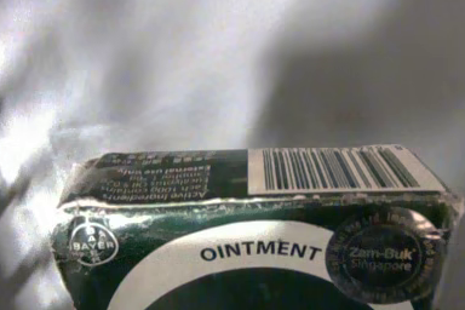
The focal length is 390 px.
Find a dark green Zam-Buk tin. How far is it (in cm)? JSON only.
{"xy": [252, 258], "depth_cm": 6.1}
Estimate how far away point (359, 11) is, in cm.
15.2
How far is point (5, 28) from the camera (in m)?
0.15
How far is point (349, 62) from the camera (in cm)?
15.8
